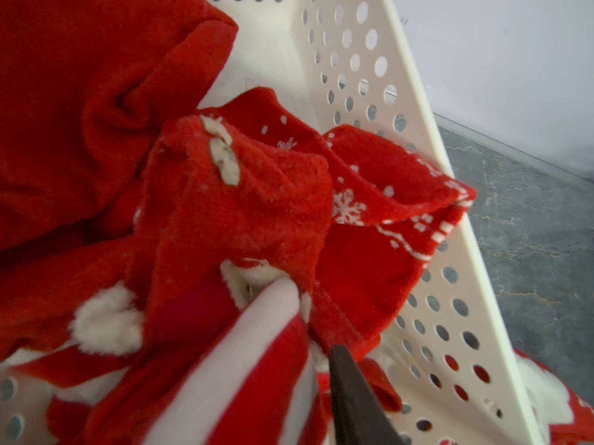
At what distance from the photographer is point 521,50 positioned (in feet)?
0.626

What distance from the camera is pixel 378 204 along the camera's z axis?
3.76 inches

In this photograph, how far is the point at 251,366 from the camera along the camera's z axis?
0.202 ft

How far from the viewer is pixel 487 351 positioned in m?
0.115

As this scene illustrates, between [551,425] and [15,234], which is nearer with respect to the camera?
[15,234]

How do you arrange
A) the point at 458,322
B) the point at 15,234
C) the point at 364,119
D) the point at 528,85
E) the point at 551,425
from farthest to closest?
the point at 528,85
the point at 551,425
the point at 364,119
the point at 458,322
the point at 15,234

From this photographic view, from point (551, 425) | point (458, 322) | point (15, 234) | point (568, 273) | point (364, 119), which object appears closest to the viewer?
point (15, 234)

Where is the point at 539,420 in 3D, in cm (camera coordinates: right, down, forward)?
(15.8, 12.1, 16.8)

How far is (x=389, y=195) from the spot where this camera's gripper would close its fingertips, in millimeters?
71

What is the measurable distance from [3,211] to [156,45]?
3.30 inches

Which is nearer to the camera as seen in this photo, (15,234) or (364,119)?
(15,234)

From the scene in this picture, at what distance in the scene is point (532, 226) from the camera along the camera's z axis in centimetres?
24.9

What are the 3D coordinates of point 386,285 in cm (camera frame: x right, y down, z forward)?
(3.6, 2.4, 10.2)

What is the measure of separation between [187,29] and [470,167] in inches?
9.72

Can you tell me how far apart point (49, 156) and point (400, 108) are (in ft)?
0.484

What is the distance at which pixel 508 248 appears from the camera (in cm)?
23.4

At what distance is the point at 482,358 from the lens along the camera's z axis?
0.118 m

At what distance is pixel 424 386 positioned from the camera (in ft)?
0.501

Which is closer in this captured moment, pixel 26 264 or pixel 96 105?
pixel 26 264

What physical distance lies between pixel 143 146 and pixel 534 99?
0.315 m

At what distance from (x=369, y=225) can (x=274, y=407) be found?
0.067 m

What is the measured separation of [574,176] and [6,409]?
1.563 feet

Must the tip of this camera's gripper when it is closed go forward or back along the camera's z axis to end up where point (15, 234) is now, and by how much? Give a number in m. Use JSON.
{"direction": "back", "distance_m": 0.020}

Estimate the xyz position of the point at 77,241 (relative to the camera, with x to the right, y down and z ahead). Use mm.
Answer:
(-87, 7, 97)

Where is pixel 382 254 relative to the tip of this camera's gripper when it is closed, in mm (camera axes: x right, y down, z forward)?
(37, -37, 7)

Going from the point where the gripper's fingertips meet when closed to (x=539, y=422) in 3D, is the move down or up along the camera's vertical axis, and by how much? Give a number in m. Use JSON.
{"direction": "down", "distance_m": 0.074}

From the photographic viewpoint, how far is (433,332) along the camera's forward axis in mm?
139
